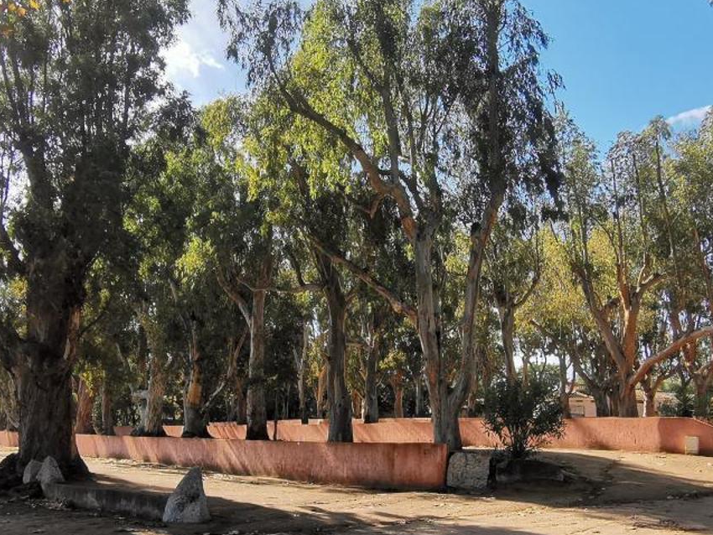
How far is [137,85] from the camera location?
683 inches

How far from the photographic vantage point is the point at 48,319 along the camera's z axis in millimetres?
16806

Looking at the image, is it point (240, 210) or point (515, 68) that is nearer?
point (515, 68)

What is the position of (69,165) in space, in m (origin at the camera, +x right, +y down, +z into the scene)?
(-5.94, -2.07, 15.97)

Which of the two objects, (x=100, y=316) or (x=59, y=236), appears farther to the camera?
(x=100, y=316)

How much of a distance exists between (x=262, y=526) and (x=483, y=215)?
8962 mm

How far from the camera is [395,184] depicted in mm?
17584

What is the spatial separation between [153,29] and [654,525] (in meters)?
13.8

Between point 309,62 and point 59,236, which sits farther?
point 309,62

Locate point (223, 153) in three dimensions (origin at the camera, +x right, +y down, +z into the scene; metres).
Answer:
(-4.12, -3.45, 23.94)

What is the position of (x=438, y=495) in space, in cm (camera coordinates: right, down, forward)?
(166, 474, 1611)

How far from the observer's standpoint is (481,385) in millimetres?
43541

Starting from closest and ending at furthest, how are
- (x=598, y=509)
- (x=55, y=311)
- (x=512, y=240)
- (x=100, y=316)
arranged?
(x=598, y=509) < (x=55, y=311) < (x=100, y=316) < (x=512, y=240)

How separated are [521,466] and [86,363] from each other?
18.7 metres

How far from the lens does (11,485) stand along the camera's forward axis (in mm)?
16305

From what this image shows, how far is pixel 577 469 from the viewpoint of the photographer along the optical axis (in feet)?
60.4

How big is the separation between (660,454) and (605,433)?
213 cm

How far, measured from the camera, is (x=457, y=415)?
17.8 m

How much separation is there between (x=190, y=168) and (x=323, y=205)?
4.34 metres

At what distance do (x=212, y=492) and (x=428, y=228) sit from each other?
754cm

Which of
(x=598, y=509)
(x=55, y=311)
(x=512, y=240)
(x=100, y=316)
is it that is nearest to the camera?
(x=598, y=509)

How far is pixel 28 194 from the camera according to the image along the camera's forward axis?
16.4 meters

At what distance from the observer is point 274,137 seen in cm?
1954
